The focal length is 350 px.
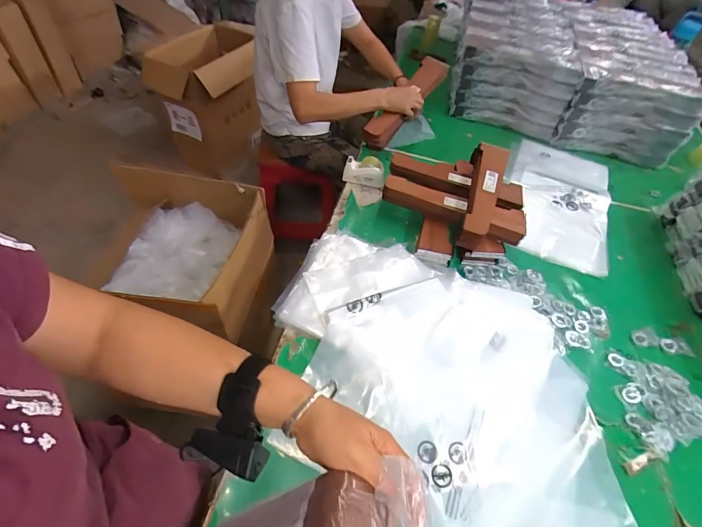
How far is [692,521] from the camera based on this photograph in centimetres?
57.5

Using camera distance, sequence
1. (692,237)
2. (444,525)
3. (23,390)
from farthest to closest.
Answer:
(692,237), (444,525), (23,390)

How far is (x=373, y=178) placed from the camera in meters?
1.007

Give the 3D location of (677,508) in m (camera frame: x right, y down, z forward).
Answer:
(0.541, 0.406, 0.587)

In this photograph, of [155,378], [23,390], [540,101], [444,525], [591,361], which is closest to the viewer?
[23,390]

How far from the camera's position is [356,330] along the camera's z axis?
713mm

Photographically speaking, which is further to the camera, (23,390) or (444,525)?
(444,525)

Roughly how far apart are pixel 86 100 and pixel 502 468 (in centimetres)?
275.0

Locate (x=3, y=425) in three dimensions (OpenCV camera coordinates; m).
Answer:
(-0.199, 0.092, 0.203)

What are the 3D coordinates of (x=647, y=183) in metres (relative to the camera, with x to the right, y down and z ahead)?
(0.973, -0.263, 1.164)

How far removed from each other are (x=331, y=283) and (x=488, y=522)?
19.81 inches

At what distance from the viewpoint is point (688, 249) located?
0.916 m

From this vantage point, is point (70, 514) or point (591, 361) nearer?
point (70, 514)

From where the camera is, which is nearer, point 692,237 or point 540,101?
point 692,237

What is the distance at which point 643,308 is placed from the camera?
2.761 ft

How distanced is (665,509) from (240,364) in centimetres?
74.0

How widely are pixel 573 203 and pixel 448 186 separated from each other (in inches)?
16.43

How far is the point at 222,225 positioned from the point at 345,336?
22.35 inches

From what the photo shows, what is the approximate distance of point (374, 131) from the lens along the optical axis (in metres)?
1.062

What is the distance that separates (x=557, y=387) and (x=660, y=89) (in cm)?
98.8

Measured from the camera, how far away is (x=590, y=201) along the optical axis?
1054 mm

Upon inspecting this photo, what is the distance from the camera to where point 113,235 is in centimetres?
156.6

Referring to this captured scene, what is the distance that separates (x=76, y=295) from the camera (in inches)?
12.32
